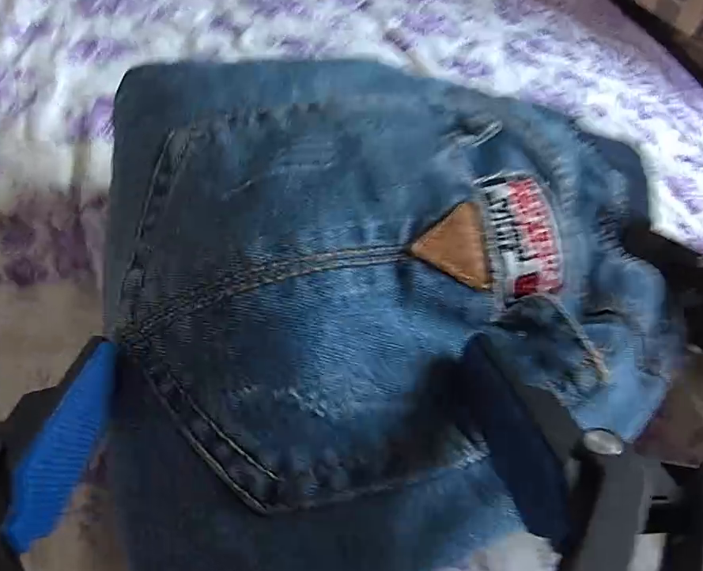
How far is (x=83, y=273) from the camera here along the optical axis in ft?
0.588

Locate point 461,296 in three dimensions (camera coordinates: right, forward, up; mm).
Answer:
(29, 125, -3)

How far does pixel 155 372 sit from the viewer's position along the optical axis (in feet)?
0.355

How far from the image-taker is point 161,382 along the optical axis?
0.352 ft

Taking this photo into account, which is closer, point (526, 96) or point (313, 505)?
point (313, 505)

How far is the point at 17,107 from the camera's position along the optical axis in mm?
229

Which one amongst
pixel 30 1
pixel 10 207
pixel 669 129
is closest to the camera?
pixel 10 207

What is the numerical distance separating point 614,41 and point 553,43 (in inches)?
8.36

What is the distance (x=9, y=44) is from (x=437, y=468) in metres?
0.389

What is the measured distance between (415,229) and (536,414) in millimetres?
58

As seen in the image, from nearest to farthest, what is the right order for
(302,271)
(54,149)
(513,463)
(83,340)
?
(513,463) → (302,271) → (83,340) → (54,149)

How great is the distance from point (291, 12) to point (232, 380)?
39.6cm

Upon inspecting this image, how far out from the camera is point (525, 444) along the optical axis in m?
0.086

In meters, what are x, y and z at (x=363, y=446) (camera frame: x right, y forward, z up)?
(0.003, 0.105, -0.036)

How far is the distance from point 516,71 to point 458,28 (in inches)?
3.69

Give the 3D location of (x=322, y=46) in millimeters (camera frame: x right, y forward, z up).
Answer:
(-20, 355, 190)

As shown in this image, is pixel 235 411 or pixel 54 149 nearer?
pixel 235 411

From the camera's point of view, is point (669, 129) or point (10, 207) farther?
point (669, 129)

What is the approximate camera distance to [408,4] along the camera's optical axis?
491 mm

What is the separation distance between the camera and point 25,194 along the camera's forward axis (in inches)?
7.59

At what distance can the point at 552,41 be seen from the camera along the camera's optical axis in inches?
21.81

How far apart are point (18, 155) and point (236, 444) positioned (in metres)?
0.210

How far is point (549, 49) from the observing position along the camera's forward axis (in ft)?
1.717
